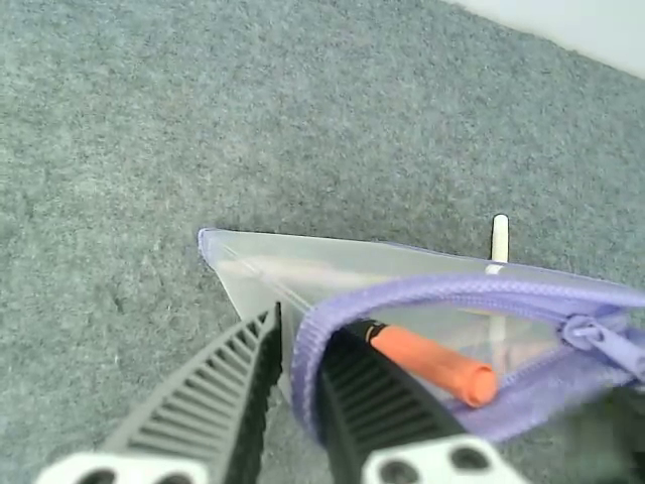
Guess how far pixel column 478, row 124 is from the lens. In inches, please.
16.4 in
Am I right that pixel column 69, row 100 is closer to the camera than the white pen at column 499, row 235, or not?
yep
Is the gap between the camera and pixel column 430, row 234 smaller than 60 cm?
yep
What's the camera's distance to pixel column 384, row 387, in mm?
97 mm
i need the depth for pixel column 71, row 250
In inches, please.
10.9 in
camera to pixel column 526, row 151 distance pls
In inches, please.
16.8 in
